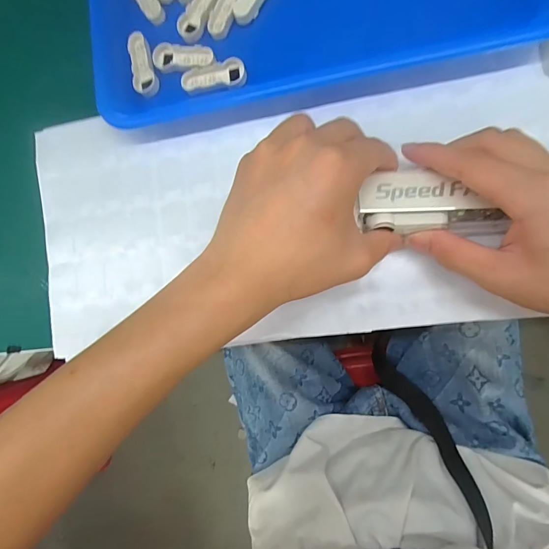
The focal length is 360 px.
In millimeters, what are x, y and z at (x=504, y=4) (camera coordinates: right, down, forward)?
(154, -181, 244)

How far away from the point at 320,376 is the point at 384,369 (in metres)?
0.09

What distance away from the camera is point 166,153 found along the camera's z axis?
11.76 inches

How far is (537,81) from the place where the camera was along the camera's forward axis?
0.25 meters

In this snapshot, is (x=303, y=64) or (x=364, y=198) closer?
(x=364, y=198)

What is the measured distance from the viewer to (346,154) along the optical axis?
0.18 metres

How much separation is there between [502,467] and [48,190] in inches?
20.51

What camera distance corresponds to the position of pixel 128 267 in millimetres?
303

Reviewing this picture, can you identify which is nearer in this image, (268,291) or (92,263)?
(268,291)

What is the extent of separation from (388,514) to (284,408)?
0.15 meters

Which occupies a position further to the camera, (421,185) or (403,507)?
(403,507)

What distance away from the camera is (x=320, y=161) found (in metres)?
0.17

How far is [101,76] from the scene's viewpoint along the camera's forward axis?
11.28 inches

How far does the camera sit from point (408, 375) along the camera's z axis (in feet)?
1.47

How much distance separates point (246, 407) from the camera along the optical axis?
0.46m

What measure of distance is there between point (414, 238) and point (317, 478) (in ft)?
0.92

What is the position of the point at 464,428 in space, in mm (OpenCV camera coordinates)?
(208, 169, 398)

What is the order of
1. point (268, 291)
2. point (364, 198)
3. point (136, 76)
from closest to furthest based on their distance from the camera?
point (268, 291)
point (364, 198)
point (136, 76)

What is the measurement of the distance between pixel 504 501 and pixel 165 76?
50.3cm

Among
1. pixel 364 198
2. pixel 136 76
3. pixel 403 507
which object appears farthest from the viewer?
pixel 403 507

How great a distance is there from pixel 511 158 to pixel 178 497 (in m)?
1.15

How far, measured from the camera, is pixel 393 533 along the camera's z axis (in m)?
0.34

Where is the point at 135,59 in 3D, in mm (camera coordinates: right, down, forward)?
(-114, -176, 297)
